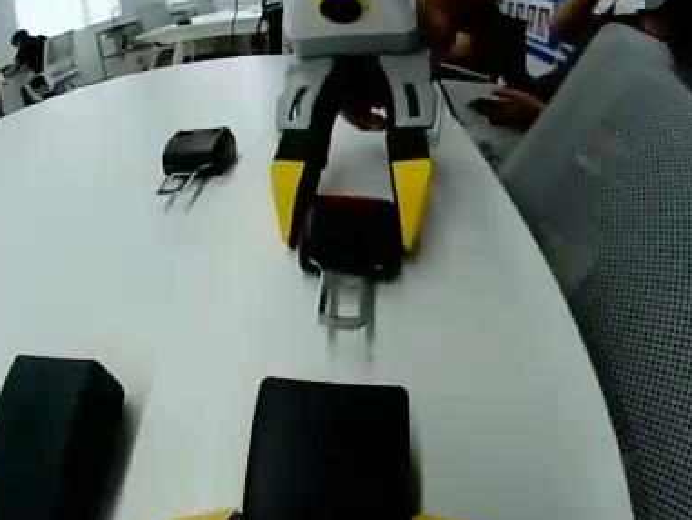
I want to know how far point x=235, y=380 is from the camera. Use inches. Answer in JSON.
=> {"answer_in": 5.7}
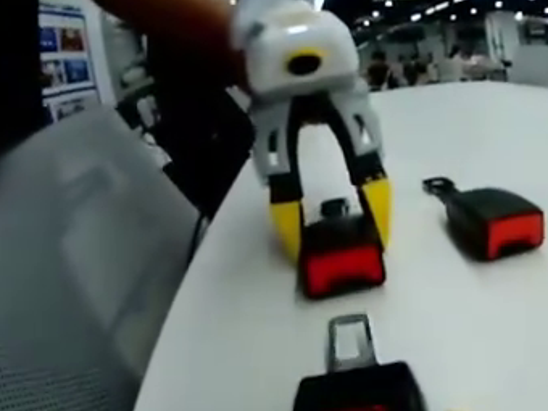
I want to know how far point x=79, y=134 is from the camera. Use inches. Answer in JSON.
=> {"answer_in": 10.9}
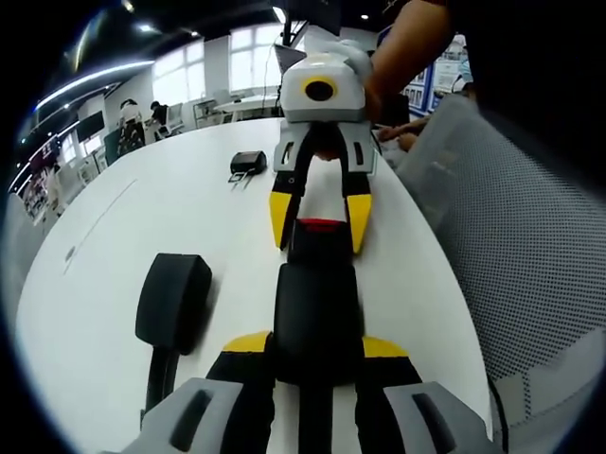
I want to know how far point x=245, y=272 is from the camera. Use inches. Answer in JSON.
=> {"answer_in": 6.3}
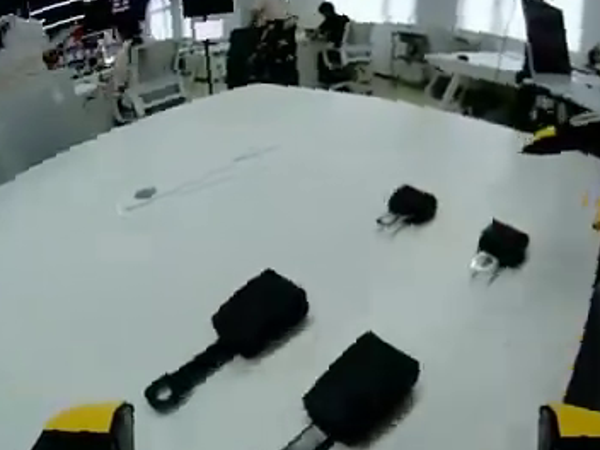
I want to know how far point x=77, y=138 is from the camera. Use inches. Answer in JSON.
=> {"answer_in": 44.0}
